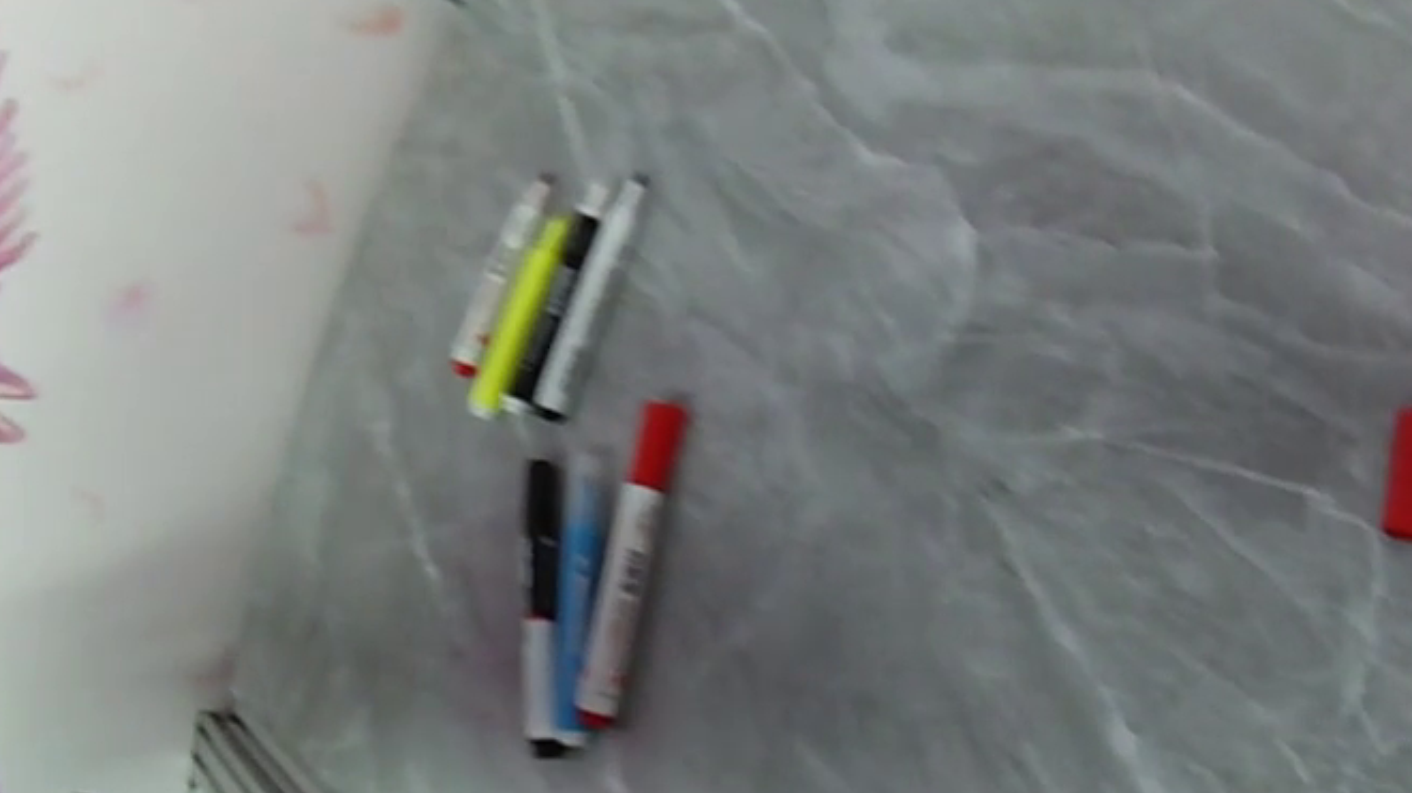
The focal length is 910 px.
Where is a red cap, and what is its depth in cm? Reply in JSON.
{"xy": [662, 420], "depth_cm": 39.4}
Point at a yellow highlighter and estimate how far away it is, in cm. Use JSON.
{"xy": [531, 285], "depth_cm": 47.8}
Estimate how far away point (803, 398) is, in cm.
36.9
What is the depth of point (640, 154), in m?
0.47
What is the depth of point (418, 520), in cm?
50.9
